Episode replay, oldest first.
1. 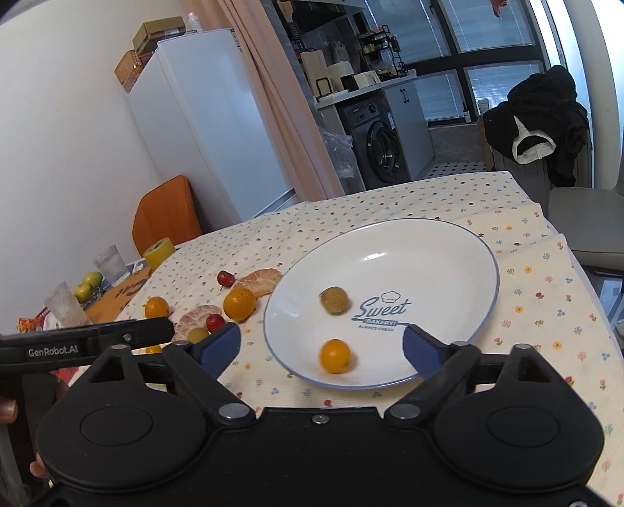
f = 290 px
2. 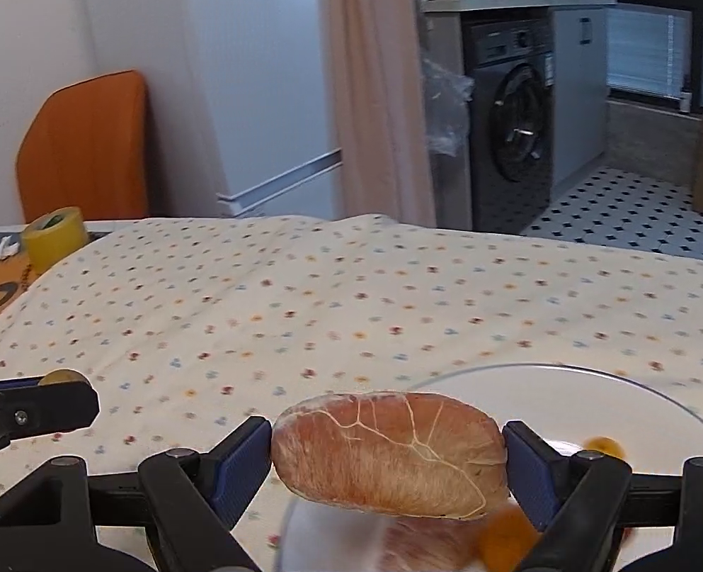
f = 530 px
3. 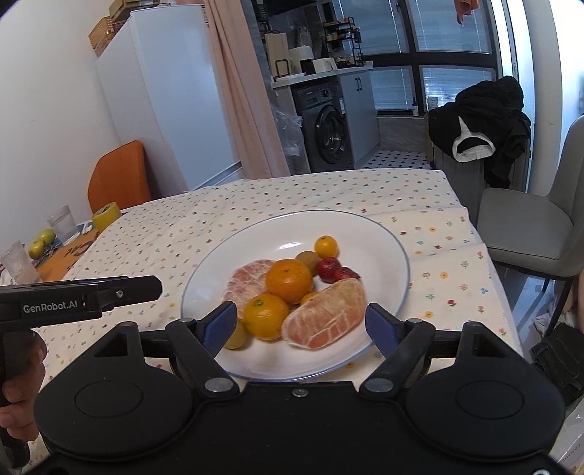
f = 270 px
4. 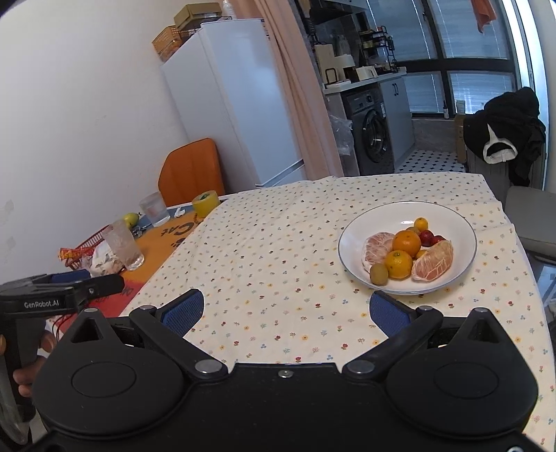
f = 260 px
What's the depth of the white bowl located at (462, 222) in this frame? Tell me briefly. 32.6 cm, roughly.
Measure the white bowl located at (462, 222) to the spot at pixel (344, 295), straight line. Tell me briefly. Around 21.2 cm.
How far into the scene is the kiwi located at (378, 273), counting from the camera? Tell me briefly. Estimated at 31.2 cm.
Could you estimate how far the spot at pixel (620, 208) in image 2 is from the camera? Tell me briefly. The depth is 205.3 cm.
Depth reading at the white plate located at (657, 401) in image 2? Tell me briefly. 22.2 cm.
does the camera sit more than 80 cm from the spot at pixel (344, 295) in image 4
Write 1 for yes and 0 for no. 0
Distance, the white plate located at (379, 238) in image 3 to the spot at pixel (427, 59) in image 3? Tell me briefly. Straight line: 256.7 cm.
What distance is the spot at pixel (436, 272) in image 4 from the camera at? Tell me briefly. Depth: 29.2 cm.
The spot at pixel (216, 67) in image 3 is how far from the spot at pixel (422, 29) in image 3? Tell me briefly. 201.1 cm or so.
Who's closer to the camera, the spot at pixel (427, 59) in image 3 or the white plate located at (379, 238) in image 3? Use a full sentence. The white plate located at (379, 238) in image 3 is closer to the camera.
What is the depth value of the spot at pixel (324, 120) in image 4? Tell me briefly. It's about 135.5 cm away.
